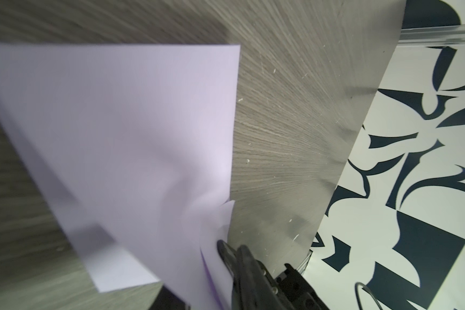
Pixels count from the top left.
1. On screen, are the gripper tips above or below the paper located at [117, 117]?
Below
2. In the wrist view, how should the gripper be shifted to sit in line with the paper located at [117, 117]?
Left: 3.8 cm, up: 6.7 cm
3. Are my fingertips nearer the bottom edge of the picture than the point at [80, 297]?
No
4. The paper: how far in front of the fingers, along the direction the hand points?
1.1 cm
